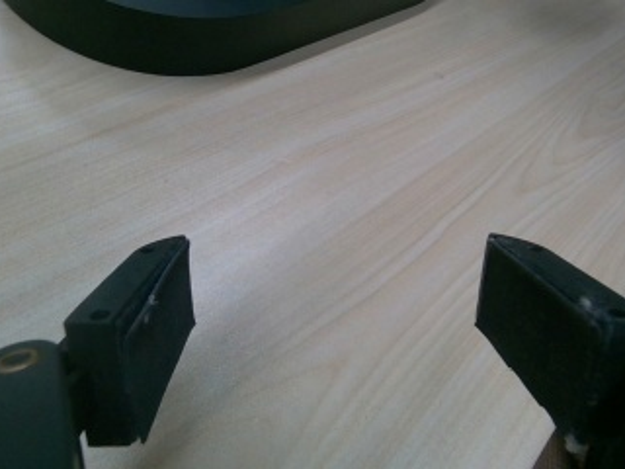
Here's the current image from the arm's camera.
For this image, determine the depth of the spot at [377, 251].

~17.4 cm.

For this image, is the spot at [40, 227] less than 30 cm away from the camera? Return a boolean.

True

Check if the spot at [624, 387] is closer to camera than the spot at [247, 55]. Return a boolean.

True

In the actual world, the spot at [624, 387] is how far from the spot at [40, 227]?

~15.5 cm.

More than 20 cm between the camera and the spot at [256, 448]? Return a boolean.

False

camera to the spot at [448, 65] distance pls

~25.8 cm.

camera to the spot at [606, 180] distance pls

~25.2 cm.

